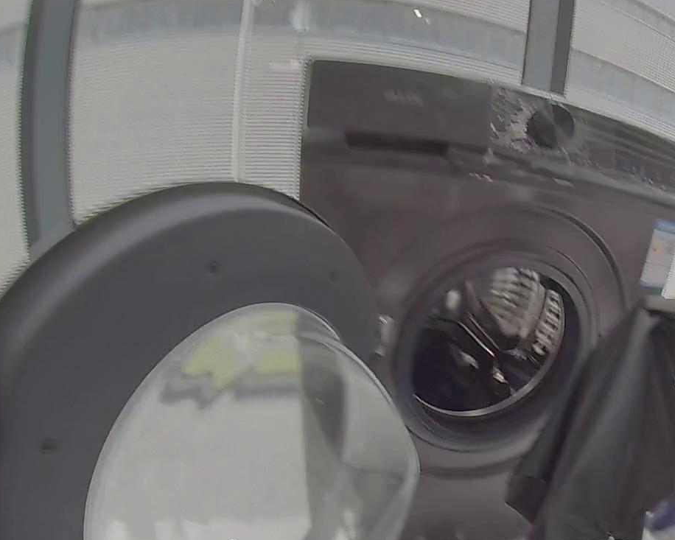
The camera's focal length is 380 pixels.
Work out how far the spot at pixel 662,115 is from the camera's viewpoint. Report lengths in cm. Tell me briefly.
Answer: Close to 120.3 cm.
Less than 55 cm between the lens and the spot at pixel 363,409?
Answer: Yep
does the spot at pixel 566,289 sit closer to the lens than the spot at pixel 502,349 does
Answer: Yep
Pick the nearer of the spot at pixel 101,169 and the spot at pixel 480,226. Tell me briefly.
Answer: The spot at pixel 480,226 is closest.
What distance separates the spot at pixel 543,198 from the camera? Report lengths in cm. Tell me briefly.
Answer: Roughly 45.7 cm.
